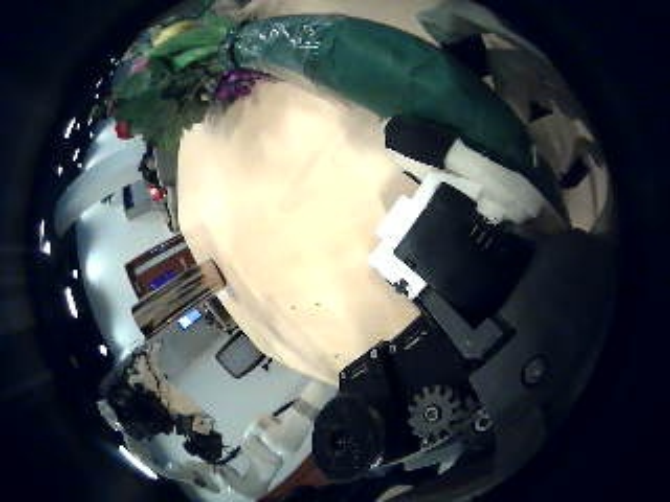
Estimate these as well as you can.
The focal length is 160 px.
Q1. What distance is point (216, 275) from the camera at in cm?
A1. 37.9 cm

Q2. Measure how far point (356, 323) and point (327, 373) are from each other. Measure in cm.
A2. 25.3 cm

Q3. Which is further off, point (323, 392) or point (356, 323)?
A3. point (323, 392)

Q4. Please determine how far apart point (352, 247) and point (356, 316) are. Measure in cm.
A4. 8.5 cm

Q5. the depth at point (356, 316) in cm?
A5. 16.6 cm

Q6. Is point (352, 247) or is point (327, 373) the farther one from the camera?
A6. point (327, 373)

